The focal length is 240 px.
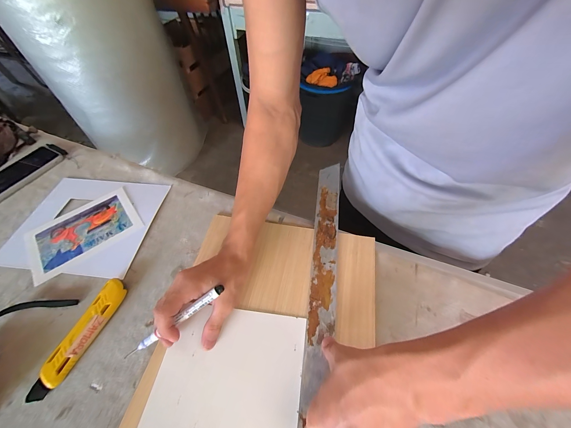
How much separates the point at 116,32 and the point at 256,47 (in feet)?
4.377

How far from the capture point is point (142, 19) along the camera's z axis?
1.228 metres

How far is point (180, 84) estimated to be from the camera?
59.09 inches

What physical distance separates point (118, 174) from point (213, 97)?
1.607 m

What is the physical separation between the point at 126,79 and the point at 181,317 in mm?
1404

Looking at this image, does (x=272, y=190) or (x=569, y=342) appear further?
(x=272, y=190)

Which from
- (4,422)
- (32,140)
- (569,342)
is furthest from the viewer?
(32,140)

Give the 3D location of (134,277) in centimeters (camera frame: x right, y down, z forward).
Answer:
(-22.9, 9.6, 37.0)

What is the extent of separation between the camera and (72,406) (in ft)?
0.924

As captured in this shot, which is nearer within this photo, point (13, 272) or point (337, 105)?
point (13, 272)

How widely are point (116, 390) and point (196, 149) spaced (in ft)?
5.370

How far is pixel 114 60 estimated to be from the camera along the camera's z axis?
1.155 meters

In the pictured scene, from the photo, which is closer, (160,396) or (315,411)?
(315,411)

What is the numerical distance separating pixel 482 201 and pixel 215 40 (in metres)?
2.115

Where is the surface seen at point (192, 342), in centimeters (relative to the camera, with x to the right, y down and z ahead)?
(-11.9, 16.3, 31.0)

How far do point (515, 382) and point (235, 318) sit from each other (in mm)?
276

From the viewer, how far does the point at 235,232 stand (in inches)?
13.22

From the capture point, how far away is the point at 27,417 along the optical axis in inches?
10.77

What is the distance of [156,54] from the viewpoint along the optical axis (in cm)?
133.4

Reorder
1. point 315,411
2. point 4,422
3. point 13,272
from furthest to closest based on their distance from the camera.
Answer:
point 13,272 → point 4,422 → point 315,411

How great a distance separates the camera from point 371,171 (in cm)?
41.5

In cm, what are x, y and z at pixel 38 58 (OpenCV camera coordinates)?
(-102.0, -64.1, 101.0)

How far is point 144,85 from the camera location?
1.310m
